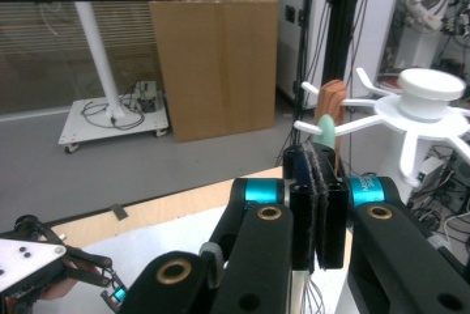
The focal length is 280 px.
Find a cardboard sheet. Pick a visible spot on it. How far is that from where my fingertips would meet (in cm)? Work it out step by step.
Where the fingertips would meet: pixel (299, 177), depth: about 11.2 cm
Cardboard sheet: pixel (216, 64), depth: about 178.9 cm
Ahead = object depth - fingertip depth = 178.9 - 11.2 = 167.7 cm
Right of the fingertips: about -39.2 cm
Down from the fingertips: about -59.0 cm
Distance = sqrt(ahead^2 + right^2 + down^2) = sqrt(167.7^2 + (-39.2)^2 + (-59.0)^2) = 182.0 cm
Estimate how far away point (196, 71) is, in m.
1.766
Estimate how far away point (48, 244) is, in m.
0.298
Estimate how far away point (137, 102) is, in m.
2.129
